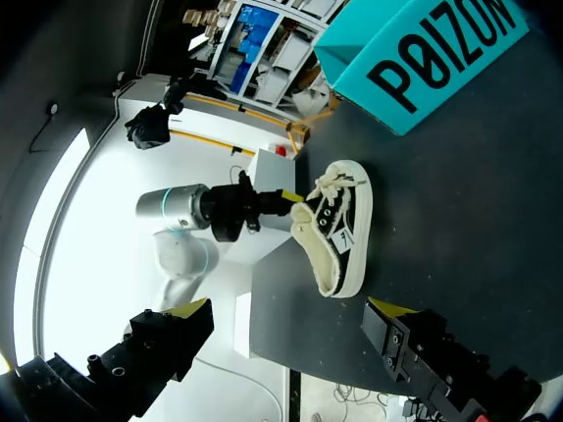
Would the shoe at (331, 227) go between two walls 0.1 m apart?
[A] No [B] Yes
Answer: A
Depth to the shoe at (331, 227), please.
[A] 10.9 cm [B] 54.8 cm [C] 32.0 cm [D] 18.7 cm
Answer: C
